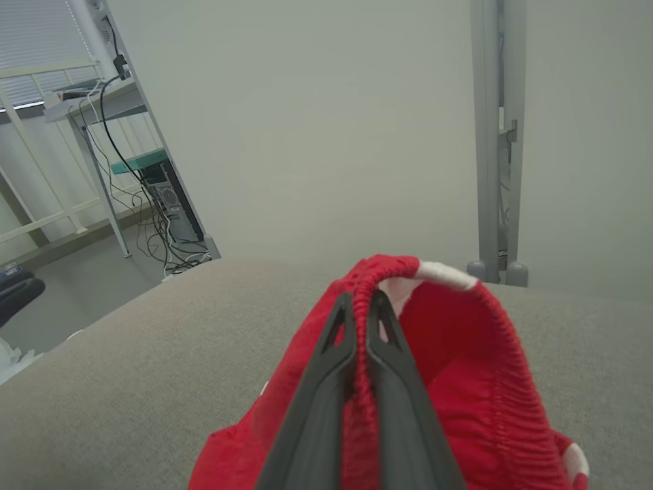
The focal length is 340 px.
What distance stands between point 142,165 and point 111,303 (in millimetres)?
1023

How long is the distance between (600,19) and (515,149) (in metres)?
0.196

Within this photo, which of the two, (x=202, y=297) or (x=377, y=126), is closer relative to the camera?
(x=202, y=297)

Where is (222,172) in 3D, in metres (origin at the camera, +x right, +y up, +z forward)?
(-0.308, 0.213, 1.051)

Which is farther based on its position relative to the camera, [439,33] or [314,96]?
[314,96]

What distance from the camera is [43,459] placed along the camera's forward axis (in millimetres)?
309

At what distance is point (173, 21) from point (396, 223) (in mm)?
733

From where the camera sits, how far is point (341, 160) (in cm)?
76.9

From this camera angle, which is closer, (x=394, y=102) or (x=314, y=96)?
(x=394, y=102)

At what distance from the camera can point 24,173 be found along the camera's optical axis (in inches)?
87.00

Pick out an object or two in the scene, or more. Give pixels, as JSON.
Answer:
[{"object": "ribbed red band", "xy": [365, 293]}]

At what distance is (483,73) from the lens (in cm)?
52.8

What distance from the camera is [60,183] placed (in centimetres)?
236.6

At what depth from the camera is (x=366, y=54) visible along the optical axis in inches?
24.73

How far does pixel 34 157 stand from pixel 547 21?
2.792 metres

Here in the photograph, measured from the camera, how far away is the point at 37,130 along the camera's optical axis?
2.266 meters

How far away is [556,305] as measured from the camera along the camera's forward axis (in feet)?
1.070

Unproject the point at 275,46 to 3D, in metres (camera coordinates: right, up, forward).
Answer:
(-0.105, 0.411, 0.738)
